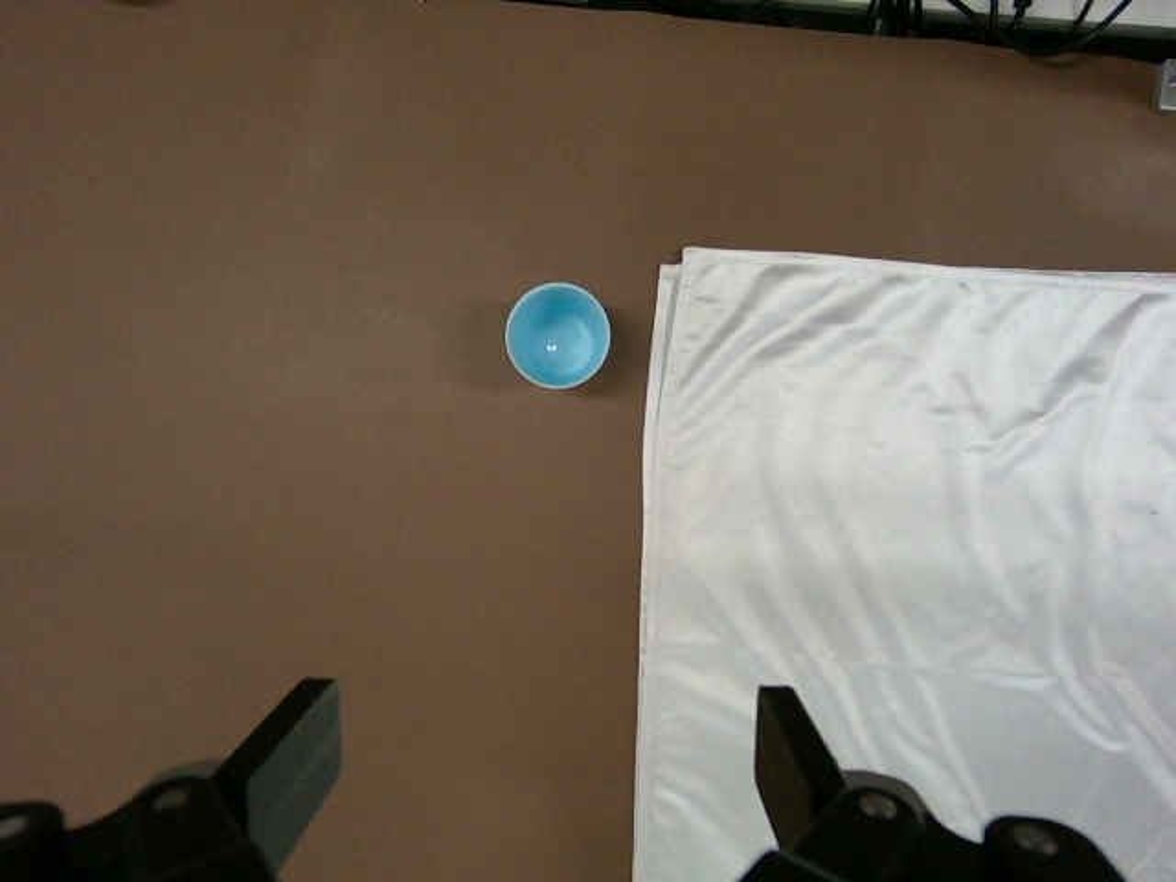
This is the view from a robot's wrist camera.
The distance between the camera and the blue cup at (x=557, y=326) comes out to 595 mm.
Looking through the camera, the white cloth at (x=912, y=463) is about 608 mm away.
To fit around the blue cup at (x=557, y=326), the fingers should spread 82 mm.
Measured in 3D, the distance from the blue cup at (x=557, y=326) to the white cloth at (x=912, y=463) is 325 mm.
